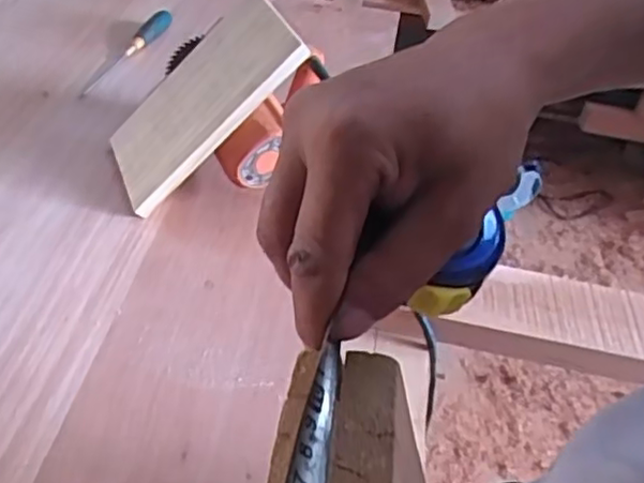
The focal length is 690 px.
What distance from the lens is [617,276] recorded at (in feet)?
7.351

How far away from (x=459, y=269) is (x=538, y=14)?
11.3 centimetres

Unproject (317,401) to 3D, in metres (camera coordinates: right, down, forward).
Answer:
(-0.003, 0.055, 0.246)

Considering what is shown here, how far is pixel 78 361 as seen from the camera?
2.085 feet

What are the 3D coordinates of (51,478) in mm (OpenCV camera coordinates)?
(-224, 196, 556)

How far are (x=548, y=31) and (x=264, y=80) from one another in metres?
0.493

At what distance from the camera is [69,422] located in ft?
1.929

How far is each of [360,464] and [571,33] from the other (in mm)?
185

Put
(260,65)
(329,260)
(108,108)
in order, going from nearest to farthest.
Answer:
(329,260) < (260,65) < (108,108)

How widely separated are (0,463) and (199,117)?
41.7cm

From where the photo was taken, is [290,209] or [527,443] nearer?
[290,209]

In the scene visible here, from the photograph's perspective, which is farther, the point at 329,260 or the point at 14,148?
the point at 14,148

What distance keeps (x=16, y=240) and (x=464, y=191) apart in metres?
0.632

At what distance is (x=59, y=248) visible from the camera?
742 mm

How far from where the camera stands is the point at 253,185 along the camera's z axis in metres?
0.806

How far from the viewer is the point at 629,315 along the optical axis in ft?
2.942

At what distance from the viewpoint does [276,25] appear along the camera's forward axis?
2.529 ft

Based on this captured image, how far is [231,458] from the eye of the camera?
60.7 centimetres

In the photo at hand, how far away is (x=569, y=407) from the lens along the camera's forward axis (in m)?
1.850

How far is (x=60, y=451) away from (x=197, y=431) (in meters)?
0.120

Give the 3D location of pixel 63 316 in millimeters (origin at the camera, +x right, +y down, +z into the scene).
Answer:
(-264, 77, 676)

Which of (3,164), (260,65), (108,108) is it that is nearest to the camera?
(260,65)

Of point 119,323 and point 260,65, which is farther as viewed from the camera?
point 260,65
